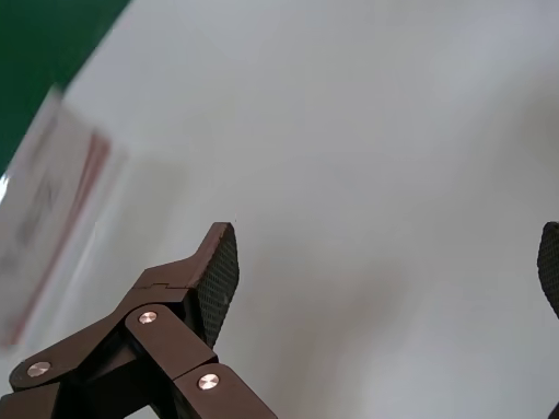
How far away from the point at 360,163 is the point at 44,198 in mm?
271

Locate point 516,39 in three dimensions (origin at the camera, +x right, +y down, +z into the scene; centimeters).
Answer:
(25.5, -18.3, 48.0)

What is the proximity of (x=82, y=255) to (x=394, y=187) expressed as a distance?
28.0 cm

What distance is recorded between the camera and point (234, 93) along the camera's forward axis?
46.9cm

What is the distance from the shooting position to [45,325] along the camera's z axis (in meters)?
0.416

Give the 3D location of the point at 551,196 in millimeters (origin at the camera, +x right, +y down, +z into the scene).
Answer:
(267, -13, 434)

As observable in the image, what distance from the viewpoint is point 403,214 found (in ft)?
1.429

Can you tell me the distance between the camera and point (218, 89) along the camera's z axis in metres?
0.469

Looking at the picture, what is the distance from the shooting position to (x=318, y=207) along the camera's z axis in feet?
1.439

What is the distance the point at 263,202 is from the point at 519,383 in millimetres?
282

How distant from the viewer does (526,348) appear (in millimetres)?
403

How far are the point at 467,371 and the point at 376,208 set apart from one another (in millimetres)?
167

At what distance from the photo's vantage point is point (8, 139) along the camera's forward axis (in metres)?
0.461

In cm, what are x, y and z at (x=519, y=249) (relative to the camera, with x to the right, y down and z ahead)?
(22.6, 3.8, 42.3)

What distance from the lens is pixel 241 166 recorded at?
1.477ft

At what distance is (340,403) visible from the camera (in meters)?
0.397

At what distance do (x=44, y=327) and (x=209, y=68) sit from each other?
10.60 inches

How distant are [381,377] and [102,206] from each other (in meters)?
0.285
